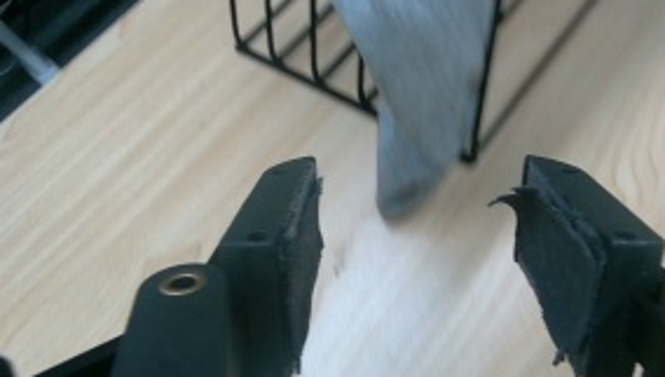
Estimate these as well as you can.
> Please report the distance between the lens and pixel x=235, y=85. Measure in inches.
Approx. 11.2 in
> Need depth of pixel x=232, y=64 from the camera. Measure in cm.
Approx. 29.3 cm
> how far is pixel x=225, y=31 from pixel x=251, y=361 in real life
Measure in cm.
Approx. 26.0 cm
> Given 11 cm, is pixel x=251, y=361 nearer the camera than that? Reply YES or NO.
YES
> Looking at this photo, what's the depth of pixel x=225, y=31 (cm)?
Approx. 31.1 cm
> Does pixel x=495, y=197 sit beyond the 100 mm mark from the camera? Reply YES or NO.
YES
